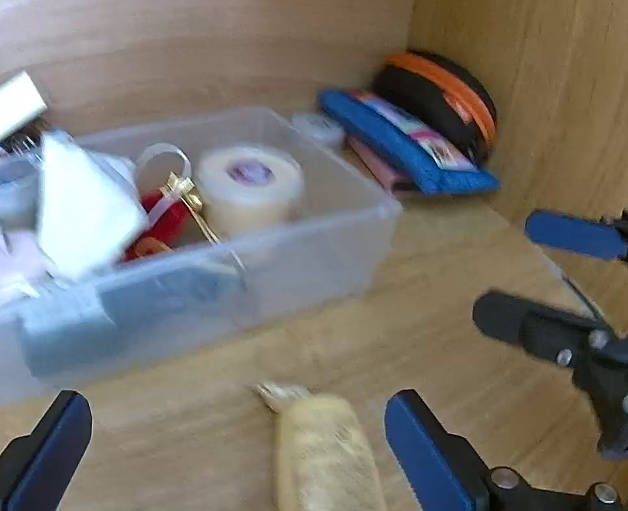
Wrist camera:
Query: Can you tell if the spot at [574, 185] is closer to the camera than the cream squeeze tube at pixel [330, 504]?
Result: no
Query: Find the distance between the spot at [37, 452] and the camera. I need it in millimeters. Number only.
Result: 62
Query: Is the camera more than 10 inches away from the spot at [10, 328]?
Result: no
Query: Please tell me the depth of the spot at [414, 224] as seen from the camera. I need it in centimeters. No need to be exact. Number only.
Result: 37
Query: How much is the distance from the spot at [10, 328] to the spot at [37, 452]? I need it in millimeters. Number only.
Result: 97
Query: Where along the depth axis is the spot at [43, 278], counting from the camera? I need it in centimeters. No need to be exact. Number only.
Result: 19
